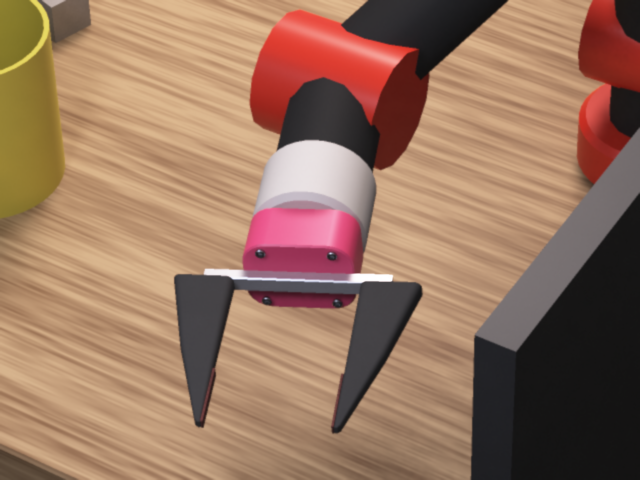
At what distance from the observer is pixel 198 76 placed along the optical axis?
1.60m

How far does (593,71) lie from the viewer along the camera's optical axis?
1473 millimetres

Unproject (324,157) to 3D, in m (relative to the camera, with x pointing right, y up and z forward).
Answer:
(0.002, 0.039, 1.239)

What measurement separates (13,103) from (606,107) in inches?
13.61

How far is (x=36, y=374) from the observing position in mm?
1416

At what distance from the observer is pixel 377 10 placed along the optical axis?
1.31m

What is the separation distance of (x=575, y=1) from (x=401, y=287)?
50.0cm

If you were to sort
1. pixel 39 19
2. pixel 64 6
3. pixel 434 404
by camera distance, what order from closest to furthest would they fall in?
pixel 434 404, pixel 39 19, pixel 64 6

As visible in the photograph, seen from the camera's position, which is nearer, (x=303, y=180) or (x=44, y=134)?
(x=303, y=180)

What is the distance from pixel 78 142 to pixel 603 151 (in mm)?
316

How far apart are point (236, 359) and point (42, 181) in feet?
0.58

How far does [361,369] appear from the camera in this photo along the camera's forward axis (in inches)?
45.88

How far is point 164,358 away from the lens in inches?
56.01

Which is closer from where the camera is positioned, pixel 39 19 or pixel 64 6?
pixel 39 19

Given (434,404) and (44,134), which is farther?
(44,134)

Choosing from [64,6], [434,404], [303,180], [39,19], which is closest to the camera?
[303,180]

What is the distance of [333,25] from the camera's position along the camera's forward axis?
4.304 feet

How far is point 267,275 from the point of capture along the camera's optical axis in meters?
1.22

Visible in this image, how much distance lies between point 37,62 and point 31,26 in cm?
5.3

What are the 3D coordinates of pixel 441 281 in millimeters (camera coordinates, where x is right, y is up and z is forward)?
(69, -23, 1463)

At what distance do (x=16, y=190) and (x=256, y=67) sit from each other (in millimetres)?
251

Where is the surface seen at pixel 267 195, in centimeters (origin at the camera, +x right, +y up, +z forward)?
(-2.5, 2.1, 123.2)

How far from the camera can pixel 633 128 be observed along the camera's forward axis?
4.894 ft
